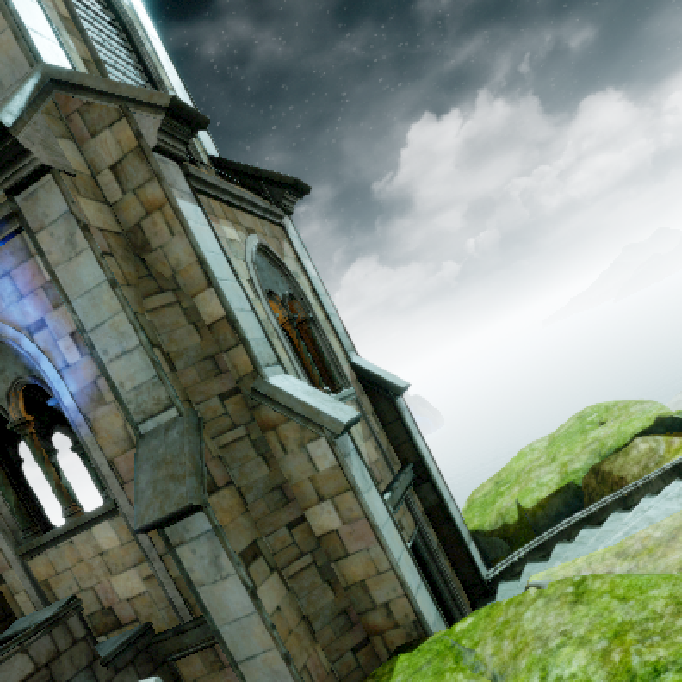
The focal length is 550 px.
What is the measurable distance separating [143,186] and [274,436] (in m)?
3.81

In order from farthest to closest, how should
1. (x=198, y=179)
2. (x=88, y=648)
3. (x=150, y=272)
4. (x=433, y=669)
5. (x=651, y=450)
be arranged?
(x=651, y=450), (x=198, y=179), (x=150, y=272), (x=88, y=648), (x=433, y=669)

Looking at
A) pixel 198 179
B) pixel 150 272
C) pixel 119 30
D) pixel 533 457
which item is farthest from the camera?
pixel 533 457

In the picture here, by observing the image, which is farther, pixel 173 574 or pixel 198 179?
pixel 198 179

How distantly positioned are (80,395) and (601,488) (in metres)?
9.50

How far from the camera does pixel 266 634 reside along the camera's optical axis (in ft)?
21.7

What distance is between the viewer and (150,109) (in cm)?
818

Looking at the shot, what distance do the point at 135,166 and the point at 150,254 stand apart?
45.4 inches

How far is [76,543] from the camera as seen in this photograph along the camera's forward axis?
8.01 m

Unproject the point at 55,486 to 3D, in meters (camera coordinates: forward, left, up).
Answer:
(8.20, 4.02, -2.14)

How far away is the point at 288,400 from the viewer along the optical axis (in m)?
7.63

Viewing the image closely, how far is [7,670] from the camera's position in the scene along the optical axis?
5931mm

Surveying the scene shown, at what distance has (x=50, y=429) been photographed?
488 inches

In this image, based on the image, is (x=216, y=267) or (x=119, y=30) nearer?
(x=216, y=267)

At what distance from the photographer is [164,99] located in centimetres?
802

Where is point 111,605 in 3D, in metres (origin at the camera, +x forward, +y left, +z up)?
(7.90, 3.28, -3.84)

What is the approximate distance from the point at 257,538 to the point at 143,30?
10.7 metres

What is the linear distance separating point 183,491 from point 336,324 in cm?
617

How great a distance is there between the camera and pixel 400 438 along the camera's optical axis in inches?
453

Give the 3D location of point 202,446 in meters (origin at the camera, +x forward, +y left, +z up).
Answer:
(7.31, 1.77, -1.43)

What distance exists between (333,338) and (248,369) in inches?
152

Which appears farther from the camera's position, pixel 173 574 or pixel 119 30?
pixel 119 30

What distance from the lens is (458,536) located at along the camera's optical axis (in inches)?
438
